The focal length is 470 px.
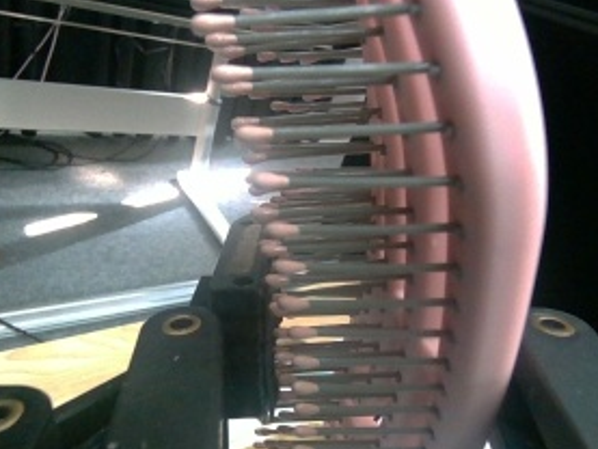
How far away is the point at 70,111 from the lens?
4.824 ft

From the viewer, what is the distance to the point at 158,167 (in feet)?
6.392

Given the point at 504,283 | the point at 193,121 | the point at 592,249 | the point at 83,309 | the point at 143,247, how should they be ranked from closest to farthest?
the point at 504,283
the point at 592,249
the point at 83,309
the point at 143,247
the point at 193,121

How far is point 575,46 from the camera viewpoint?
1.059m

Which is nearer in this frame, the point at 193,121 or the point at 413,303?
the point at 413,303

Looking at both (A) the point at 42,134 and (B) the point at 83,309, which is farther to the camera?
(A) the point at 42,134

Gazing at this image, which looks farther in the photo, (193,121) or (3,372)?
(193,121)

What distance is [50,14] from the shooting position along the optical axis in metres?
1.501

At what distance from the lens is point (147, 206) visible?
1.696 meters

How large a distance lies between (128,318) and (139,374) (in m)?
1.273

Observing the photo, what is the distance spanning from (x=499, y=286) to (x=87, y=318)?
4.252ft

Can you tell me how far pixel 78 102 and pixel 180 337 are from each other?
1597mm

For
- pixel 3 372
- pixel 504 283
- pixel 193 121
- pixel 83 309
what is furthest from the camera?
pixel 193 121

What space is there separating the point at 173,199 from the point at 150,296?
547 millimetres

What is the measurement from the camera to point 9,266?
1269 mm

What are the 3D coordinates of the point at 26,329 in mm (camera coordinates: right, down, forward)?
(-658, 253, 1117)

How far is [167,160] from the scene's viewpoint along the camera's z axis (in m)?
2.015

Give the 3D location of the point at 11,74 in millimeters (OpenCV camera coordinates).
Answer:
(-955, -499, 1555)

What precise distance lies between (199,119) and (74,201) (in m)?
0.518

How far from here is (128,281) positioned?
1354 millimetres

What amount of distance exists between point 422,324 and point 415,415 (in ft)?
0.056

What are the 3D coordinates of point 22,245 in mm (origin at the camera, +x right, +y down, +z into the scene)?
(-804, 60, 1350)

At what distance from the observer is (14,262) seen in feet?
4.212
